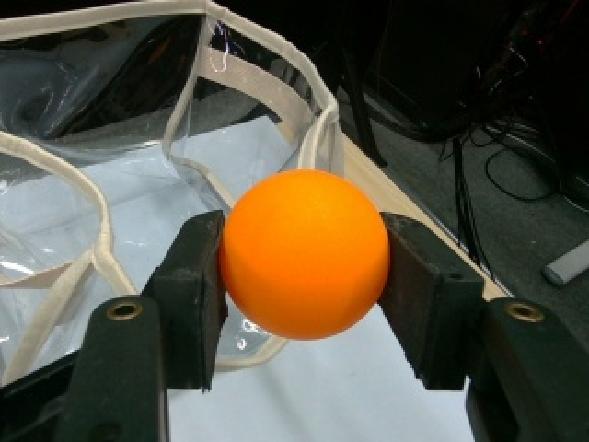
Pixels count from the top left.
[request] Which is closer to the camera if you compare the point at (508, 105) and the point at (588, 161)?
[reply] The point at (588, 161).
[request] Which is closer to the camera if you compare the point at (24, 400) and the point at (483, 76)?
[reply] The point at (24, 400).
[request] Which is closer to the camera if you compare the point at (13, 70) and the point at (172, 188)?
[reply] The point at (13, 70).
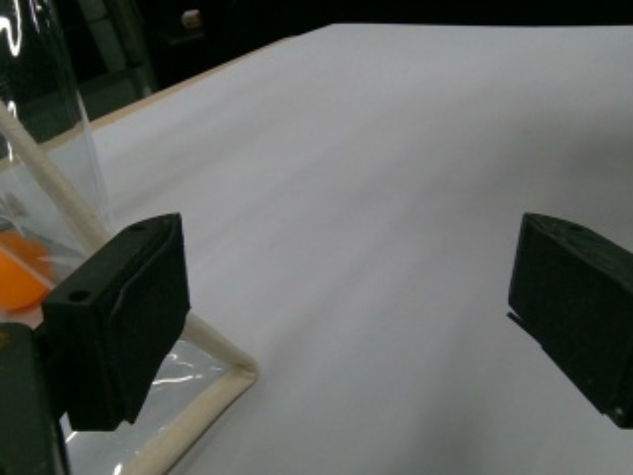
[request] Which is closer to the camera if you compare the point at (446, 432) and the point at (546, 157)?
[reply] The point at (446, 432).
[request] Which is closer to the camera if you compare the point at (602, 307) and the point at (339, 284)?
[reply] The point at (602, 307).
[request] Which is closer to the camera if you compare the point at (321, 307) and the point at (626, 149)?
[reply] The point at (321, 307).
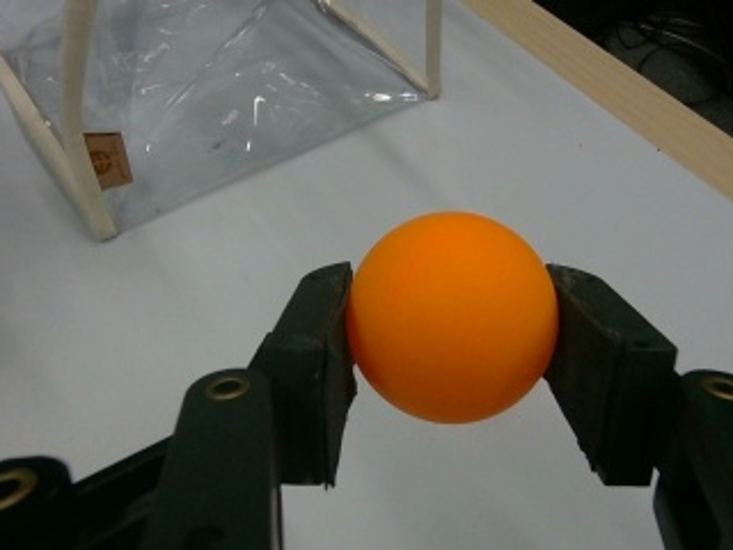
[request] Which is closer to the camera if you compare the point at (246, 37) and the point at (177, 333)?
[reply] The point at (177, 333).
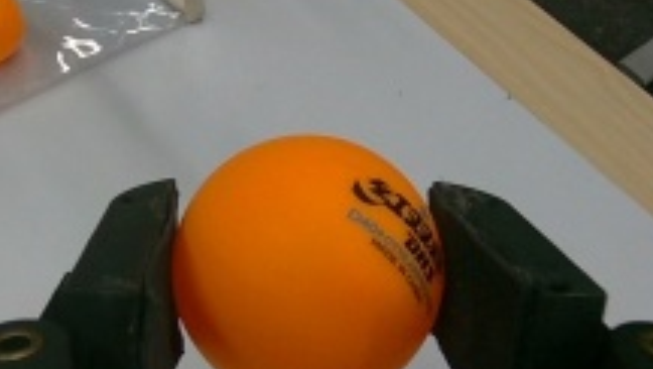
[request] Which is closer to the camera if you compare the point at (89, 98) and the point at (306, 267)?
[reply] The point at (306, 267).
